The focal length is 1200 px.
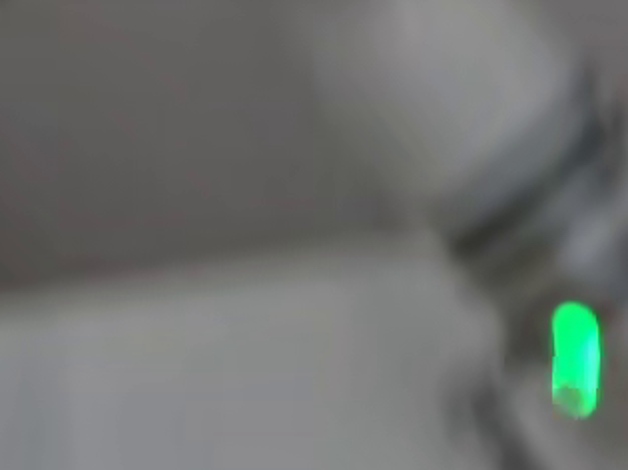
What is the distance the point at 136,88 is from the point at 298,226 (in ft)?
0.940

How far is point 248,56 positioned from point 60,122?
0.770 ft

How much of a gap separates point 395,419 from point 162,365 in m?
0.154

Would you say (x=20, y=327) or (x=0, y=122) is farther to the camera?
(x=0, y=122)

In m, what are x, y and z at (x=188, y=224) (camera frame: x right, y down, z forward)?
(-0.157, -0.014, 1.508)

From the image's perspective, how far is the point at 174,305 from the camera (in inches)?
32.49

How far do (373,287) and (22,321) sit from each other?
24.4cm

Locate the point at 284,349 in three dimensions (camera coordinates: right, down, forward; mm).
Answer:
(-19, 74, 781)

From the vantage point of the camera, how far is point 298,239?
156.0 centimetres

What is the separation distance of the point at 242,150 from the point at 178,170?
81mm

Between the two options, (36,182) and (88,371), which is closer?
(88,371)

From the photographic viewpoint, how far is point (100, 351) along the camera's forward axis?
2.552 ft

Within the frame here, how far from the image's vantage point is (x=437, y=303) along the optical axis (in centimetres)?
83.2

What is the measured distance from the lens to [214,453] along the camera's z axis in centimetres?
69.2

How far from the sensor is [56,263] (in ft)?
5.020

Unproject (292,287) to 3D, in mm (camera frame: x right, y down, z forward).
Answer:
(-15, 37, 847)

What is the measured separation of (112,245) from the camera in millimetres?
1520

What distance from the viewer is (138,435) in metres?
0.704

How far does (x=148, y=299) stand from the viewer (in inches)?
32.83

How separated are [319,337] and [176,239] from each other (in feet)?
2.468
